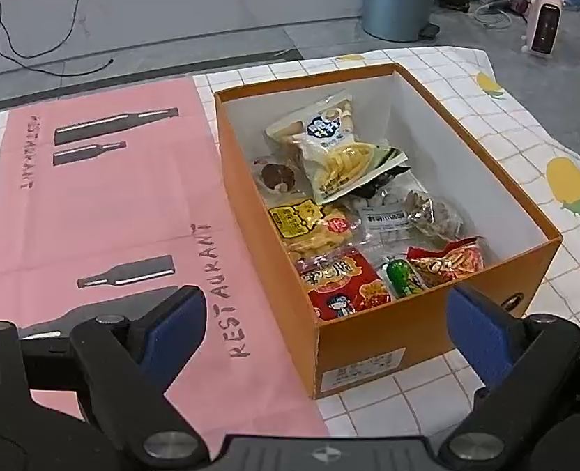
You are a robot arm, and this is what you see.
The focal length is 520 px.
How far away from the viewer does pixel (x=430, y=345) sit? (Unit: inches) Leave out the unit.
15.9
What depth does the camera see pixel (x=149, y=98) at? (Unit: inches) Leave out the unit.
27.3
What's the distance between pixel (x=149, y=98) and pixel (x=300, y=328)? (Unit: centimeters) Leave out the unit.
46.3
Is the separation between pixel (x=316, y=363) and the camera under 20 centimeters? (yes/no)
no
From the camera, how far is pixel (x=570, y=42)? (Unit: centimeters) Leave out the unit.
171.3
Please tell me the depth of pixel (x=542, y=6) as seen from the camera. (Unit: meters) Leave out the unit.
1.478
